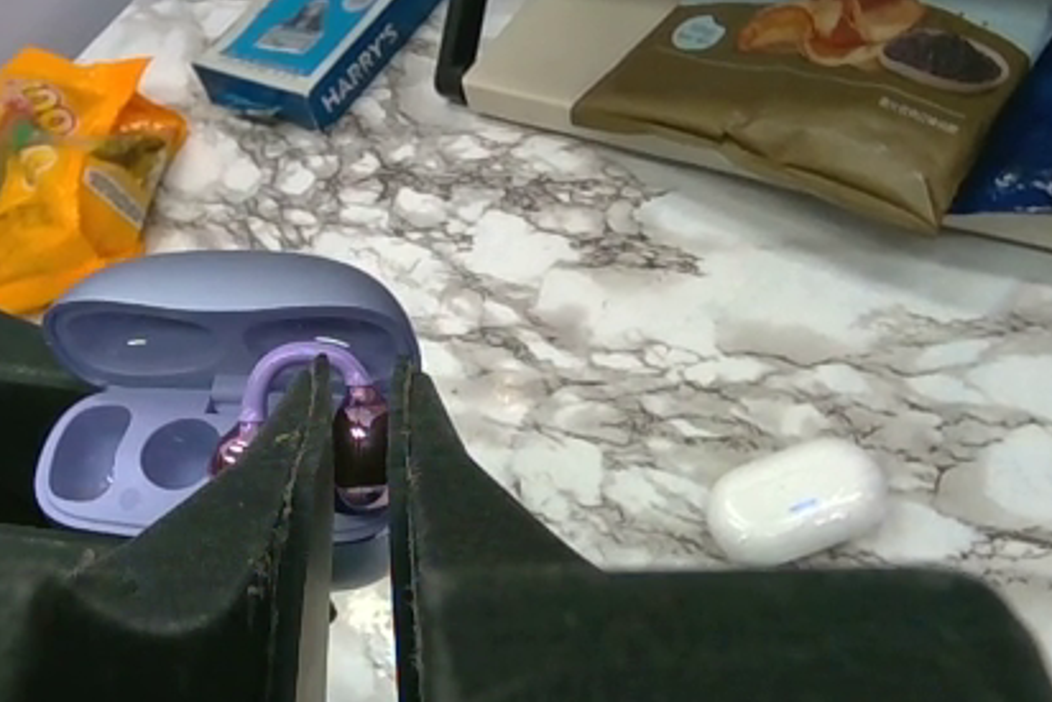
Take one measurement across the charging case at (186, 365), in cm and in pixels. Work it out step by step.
True size ≈ 6.0 cm
Opposite edges: (44, 444), (357, 271)
Apparent size = √((357 − 44)² + (444 − 271)²) = 358 px
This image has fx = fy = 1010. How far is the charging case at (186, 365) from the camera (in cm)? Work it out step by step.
Depth = focal length × true size / apparent size = 1010 × 6.0 / 358 = 16.9 cm
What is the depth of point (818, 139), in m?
0.431
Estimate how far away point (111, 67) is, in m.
0.689
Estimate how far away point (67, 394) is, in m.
0.181
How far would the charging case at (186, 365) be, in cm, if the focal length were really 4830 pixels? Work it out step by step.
Depth = focal length × true size / apparent size = 4830 × 6.0 / 358 = 80.9 cm
